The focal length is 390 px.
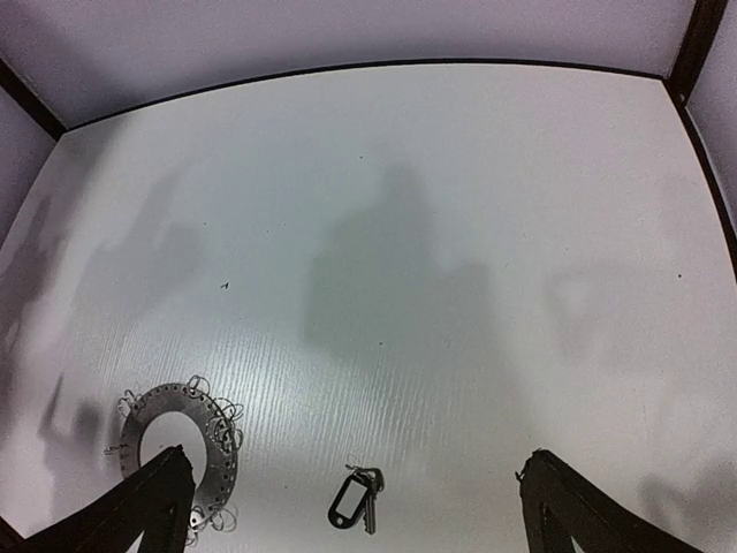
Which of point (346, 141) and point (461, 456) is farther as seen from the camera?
point (346, 141)

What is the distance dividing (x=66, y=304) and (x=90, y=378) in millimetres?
130

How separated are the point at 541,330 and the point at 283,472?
237mm

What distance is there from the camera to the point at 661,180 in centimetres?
31.8

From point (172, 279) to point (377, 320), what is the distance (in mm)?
232

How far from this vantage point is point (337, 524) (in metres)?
0.259

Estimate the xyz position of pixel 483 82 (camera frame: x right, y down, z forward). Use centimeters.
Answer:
(15.3, -23.9, 42.6)

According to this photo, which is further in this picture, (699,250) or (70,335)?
(70,335)

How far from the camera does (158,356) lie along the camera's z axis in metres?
0.359

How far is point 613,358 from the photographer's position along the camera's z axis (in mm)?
265

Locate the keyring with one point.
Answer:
[219, 442]

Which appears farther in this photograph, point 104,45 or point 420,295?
point 104,45

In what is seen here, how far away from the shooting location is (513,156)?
369 millimetres

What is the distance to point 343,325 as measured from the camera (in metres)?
0.331

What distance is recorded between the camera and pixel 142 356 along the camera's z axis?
1.193 feet

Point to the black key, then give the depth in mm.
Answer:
[359,506], 262 mm

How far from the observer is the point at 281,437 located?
11.80 inches

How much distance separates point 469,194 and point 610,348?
0.191 metres

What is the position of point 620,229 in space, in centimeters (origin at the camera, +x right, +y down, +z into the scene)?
(24.3, -4.4, 30.9)
